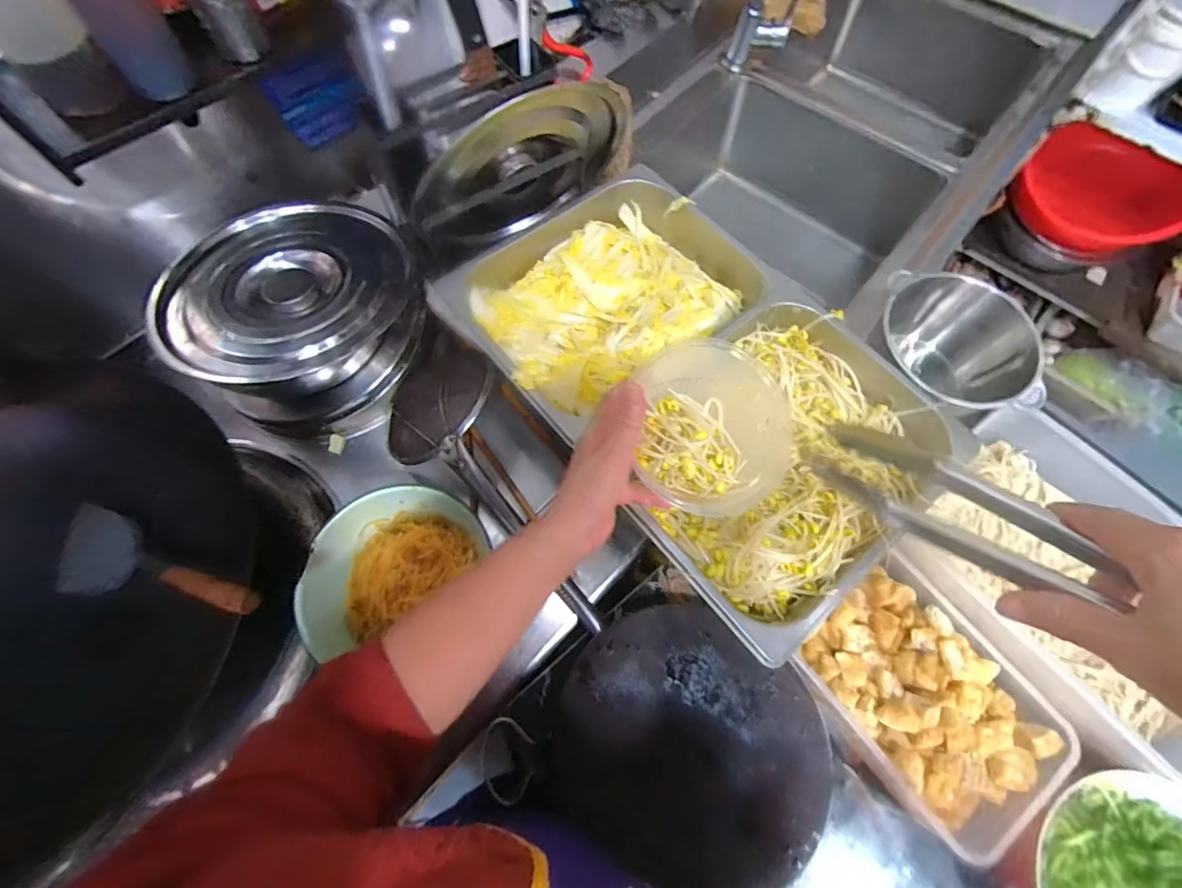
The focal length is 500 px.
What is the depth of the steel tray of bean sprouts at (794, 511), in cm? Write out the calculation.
Opposite edges: (887, 361), (688, 579)
Physical size ≈ 29.7 cm
Apparent size = √((887 - 688)² + (579 - 361)²) = 295 px
Depth = focal length × physical size / apparent size = 500 × 29.7 / 295 = 50.3 cm
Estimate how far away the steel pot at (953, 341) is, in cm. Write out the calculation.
Opposite edges: (884, 340), (1041, 340)
Physical size ≈ 18.1 cm
Apparent size = 1041 - 884 = 157 px
Depth = focal length × physical size / apparent size = 500 × 18.1 / 157 = 57.6 cm
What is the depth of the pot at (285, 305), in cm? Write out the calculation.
Opposite edges: (145, 318), (425, 318)
Physical size ≈ 34.5 cm
Apparent size = 425 - 145 = 280 px
Depth = focal length × physical size / apparent size = 500 × 34.5 / 280 = 61.6 cm
